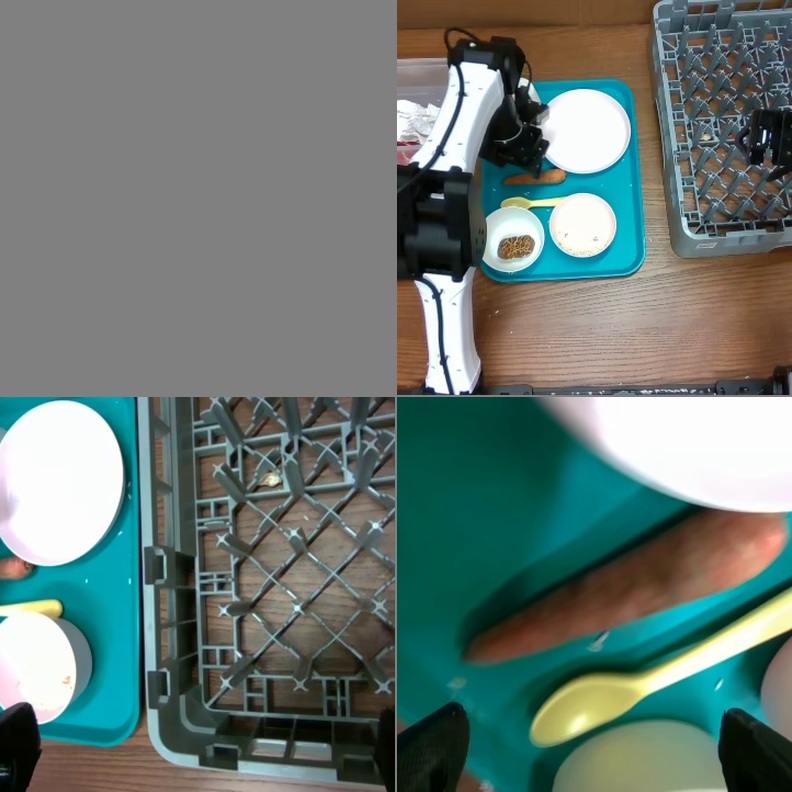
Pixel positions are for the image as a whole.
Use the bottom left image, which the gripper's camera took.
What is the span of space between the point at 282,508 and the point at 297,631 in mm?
114

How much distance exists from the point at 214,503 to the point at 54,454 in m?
0.213

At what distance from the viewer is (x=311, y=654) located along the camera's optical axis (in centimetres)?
32.2

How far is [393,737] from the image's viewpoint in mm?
86

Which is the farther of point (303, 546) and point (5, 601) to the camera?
point (5, 601)

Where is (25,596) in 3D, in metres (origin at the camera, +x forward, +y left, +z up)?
(0.440, 0.210, -0.002)

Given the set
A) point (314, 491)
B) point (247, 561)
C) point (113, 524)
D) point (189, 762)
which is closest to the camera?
point (189, 762)

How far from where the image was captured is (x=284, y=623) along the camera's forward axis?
326mm

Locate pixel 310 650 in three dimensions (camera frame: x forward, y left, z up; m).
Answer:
(0.323, -0.103, -0.052)

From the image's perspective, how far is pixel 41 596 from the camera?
16.99 inches

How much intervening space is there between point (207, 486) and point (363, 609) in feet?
0.610

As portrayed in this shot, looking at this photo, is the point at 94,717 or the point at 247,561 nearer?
the point at 247,561

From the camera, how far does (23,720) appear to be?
3.51 inches

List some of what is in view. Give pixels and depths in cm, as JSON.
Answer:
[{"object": "grey dish rack", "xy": [299, 561], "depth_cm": 32.8}]

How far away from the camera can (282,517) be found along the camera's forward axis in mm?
333

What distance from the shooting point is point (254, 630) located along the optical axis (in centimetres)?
34.0

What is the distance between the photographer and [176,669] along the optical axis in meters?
0.305

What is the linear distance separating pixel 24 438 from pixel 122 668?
29.5cm
